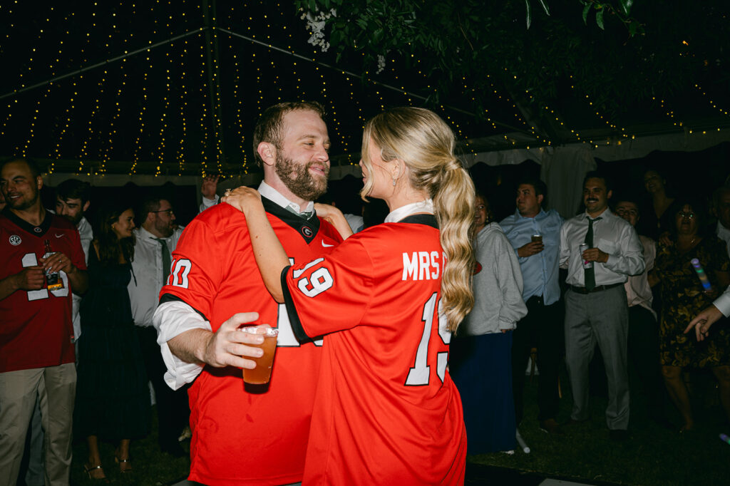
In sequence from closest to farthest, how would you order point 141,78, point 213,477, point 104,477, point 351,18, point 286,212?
1. point 213,477
2. point 286,212
3. point 351,18
4. point 104,477
5. point 141,78

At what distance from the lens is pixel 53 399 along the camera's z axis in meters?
3.20

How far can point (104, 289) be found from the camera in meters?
3.96

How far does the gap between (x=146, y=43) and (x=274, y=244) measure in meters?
5.33

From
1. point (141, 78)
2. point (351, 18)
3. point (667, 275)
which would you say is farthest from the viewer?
point (141, 78)

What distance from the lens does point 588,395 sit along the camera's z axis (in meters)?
4.83

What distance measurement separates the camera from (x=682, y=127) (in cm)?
547

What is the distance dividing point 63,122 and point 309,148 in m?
5.85

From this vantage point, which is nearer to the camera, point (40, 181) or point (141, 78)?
point (40, 181)

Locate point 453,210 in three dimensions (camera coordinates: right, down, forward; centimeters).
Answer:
(29, -10, 157)

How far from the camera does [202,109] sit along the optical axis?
25.9 feet

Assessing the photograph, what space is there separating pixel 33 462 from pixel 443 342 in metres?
3.57

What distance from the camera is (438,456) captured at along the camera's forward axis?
151cm

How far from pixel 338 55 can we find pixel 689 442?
448cm

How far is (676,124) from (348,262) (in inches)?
218

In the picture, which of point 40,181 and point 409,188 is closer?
point 409,188

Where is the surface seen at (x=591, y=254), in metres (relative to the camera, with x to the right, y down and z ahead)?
(2.04, 0.11, 4.41)

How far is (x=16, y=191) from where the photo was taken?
3.08 metres

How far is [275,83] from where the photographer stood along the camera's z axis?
267 inches

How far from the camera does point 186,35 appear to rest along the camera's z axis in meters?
6.29

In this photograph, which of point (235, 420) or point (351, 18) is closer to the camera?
point (235, 420)

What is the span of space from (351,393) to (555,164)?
5521 mm

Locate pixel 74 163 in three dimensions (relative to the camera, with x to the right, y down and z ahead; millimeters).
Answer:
(-4231, -1158, 7129)
